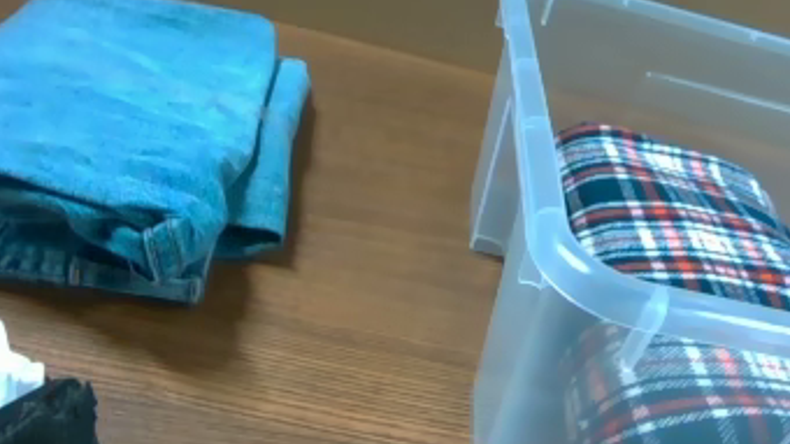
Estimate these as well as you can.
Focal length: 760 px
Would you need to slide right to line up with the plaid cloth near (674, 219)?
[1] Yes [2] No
[1] Yes
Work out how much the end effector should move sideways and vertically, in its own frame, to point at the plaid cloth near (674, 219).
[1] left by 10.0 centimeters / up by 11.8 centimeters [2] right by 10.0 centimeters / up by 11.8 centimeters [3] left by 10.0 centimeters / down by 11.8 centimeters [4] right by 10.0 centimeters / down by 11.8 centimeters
[4] right by 10.0 centimeters / down by 11.8 centimeters
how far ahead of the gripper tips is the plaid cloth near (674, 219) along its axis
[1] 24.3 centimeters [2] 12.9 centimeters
[1] 24.3 centimeters
